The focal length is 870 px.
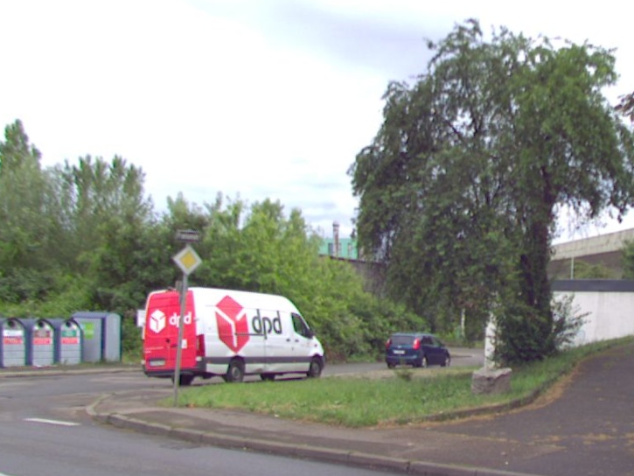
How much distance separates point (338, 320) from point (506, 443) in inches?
1324

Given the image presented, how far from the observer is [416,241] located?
1645 cm

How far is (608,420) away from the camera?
38.8 feet

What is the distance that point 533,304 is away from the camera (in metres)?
18.2

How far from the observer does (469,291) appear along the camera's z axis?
606 inches

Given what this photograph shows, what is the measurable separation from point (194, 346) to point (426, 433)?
40.0 ft

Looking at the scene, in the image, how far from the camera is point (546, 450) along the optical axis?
402 inches

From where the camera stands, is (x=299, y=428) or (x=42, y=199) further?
(x=42, y=199)

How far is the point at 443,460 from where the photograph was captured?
994 centimetres

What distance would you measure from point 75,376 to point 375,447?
68.2ft

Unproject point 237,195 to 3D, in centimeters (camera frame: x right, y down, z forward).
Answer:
(-341, -182, 4064)

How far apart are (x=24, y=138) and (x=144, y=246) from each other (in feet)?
78.4

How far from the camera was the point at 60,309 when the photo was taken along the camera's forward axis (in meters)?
39.9

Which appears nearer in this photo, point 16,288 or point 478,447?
point 478,447

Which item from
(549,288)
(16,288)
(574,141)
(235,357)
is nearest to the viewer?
(574,141)

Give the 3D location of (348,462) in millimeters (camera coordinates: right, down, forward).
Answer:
(393, 2694, 10664)

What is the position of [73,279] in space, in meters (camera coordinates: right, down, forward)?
(-11.52, 2.07, 44.51)

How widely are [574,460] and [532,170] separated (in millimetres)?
7527

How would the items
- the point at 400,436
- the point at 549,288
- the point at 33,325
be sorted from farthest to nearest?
the point at 33,325 > the point at 549,288 > the point at 400,436

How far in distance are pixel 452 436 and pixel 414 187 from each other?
5604mm

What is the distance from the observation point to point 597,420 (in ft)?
39.2

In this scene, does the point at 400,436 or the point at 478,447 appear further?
the point at 400,436

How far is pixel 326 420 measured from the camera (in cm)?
1354
